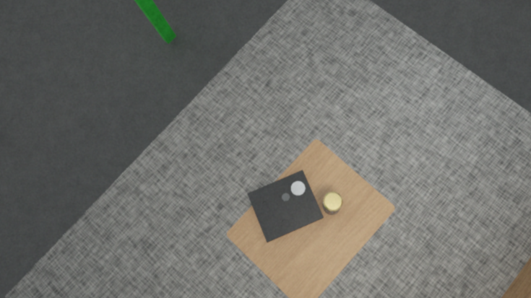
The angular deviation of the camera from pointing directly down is 16 degrees.
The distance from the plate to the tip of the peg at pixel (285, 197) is 0.8 centimeters.
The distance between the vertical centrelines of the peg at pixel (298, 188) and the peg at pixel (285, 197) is 4.5 centimeters.
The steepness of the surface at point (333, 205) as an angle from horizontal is 1 degree.
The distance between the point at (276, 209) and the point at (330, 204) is 19.8 centimeters.
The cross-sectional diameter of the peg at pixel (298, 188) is 4.3 centimeters.
